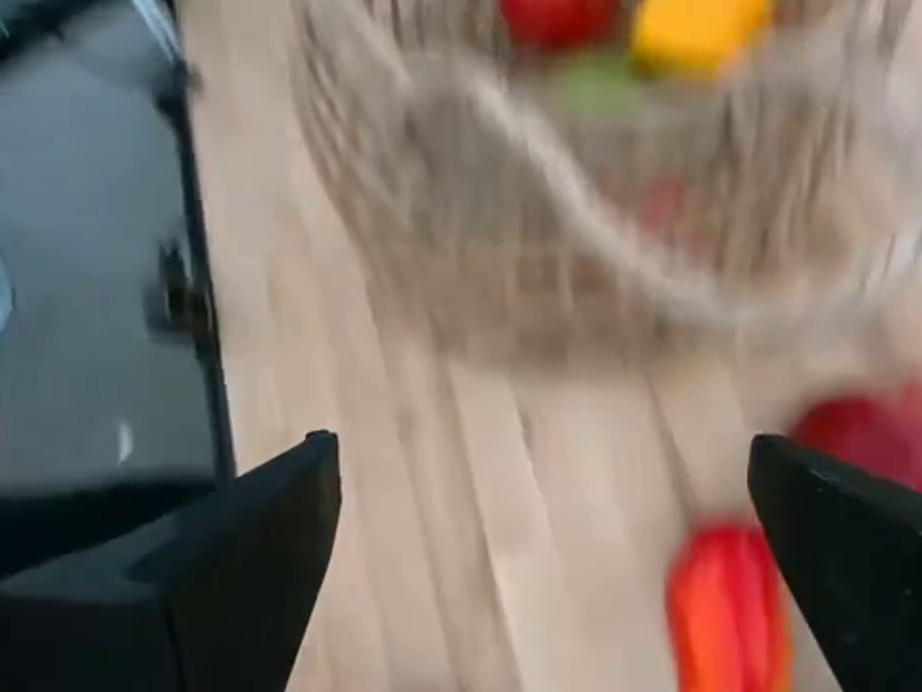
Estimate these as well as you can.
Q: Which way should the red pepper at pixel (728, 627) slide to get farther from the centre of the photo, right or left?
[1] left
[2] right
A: 2
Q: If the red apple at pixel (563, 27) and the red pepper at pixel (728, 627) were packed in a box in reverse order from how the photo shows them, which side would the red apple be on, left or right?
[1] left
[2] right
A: 2
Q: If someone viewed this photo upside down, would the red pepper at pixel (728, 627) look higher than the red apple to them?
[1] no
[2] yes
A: 2
